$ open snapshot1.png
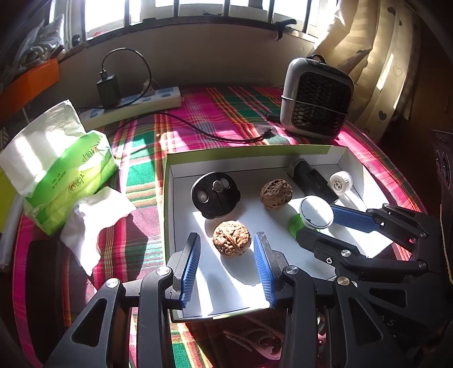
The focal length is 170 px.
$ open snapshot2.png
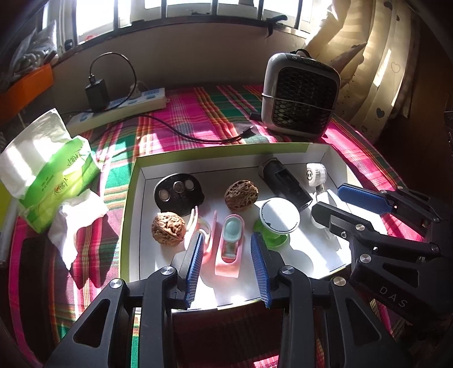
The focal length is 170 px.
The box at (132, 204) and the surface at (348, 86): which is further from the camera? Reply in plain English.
The surface at (348, 86) is more distant.
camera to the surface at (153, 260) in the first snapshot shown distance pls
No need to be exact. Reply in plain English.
Approximately 5 inches.
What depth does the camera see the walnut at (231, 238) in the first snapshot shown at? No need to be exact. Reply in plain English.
Estimated at 5 inches.
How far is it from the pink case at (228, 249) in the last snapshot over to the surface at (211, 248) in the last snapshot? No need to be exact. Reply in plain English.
Around 1 inch, point to point.
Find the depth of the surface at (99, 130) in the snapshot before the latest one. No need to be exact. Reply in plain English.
About 10 inches.
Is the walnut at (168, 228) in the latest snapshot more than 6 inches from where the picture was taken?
No.
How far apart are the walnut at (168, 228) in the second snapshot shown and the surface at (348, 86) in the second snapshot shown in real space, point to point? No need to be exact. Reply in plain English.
Roughly 31 inches.
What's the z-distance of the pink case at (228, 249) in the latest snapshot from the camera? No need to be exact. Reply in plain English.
I'd say 5 inches.
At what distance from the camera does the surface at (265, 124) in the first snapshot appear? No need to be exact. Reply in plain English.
The surface at (265, 124) in the first snapshot sits about 11 inches away.
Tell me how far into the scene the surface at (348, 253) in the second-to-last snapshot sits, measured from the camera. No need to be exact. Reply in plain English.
3 inches from the camera.
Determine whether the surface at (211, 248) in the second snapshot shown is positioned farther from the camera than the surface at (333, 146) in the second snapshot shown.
No.
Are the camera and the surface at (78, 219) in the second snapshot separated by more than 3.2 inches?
Yes.
